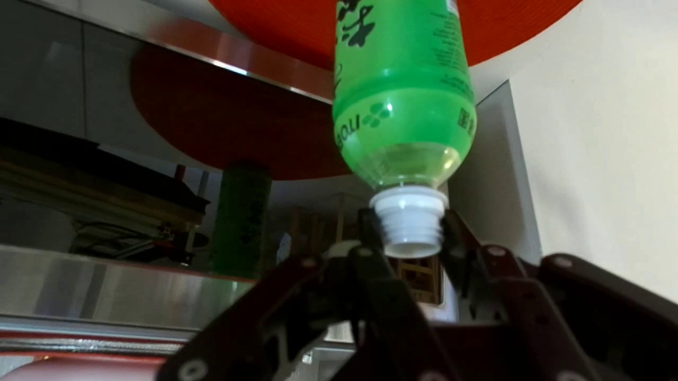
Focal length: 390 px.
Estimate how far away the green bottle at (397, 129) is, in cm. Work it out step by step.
Physical size ≈ 6.1 cm
Edge pixels: (333, 129), (475, 129)
Size in pixels = 475 − 333 = 142 px
Distance = focal length × physical size ÷ size in pixels = 390 × 6.1 ÷ 142 = 16.8 cm
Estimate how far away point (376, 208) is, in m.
0.159
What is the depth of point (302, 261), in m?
0.118
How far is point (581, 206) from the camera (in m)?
0.422
